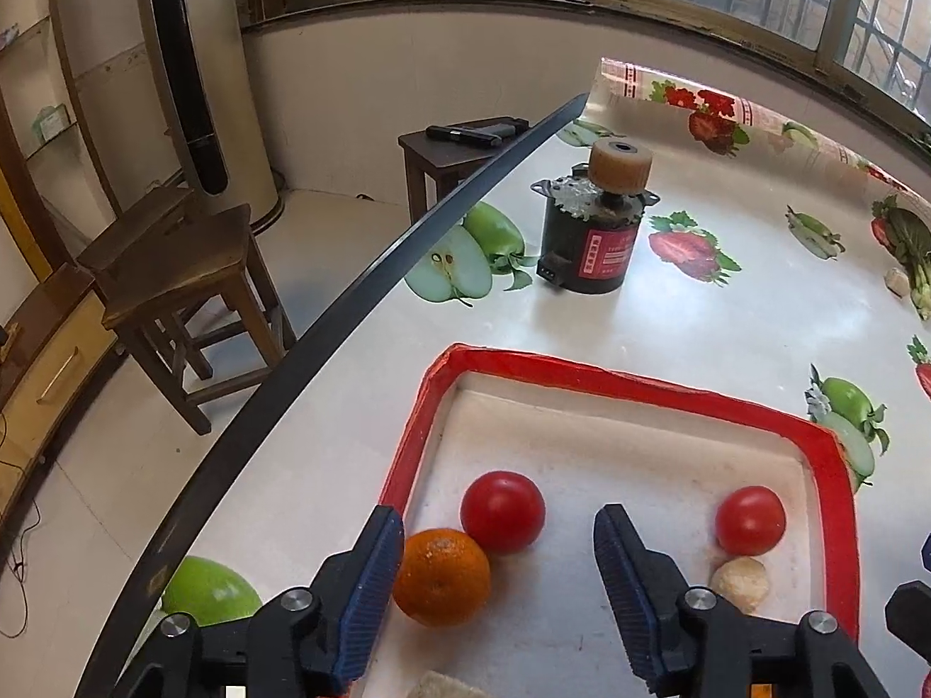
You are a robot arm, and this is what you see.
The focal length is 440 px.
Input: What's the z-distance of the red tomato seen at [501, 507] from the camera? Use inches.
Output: 6 in
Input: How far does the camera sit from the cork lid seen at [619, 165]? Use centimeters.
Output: 19 cm
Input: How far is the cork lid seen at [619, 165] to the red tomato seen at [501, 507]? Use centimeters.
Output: 18 cm
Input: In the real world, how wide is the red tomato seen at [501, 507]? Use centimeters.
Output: 3 cm
